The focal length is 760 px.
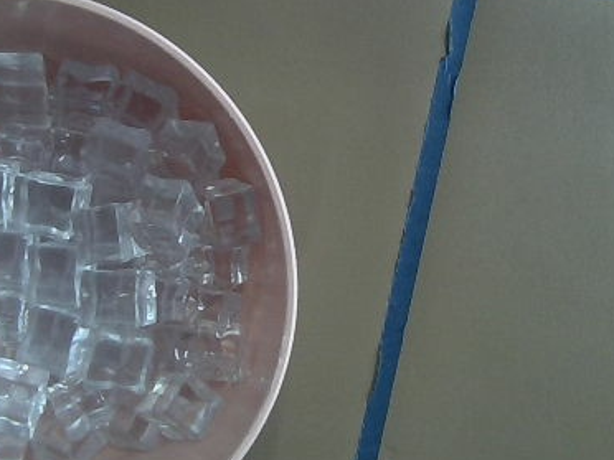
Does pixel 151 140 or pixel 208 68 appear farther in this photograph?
pixel 208 68

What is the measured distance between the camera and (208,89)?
0.825ft

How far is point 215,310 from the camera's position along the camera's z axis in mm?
311

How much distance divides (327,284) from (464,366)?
7.4 cm

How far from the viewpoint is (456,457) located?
1.168 ft

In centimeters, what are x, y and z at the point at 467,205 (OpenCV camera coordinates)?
(7.3, -1.1, 34.6)

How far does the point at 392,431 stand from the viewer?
35.6 cm

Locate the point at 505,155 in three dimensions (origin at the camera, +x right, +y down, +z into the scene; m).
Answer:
(0.090, -0.034, 0.343)

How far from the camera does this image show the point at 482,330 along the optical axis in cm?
35.1

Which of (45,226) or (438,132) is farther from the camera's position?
(438,132)

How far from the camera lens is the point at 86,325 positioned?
303mm

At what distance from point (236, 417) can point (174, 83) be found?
12.9 centimetres

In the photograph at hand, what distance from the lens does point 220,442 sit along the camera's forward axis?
28.5 centimetres

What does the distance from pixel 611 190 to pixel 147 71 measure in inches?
8.24

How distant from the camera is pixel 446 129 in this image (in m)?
0.344

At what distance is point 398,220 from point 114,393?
0.470 ft

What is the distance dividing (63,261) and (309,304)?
11.1cm

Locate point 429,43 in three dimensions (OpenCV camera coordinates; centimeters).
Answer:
(5.5, -8.4, 34.1)

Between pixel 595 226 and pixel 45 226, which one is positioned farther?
pixel 595 226

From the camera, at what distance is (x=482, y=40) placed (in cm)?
34.0

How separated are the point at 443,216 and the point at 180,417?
144 mm
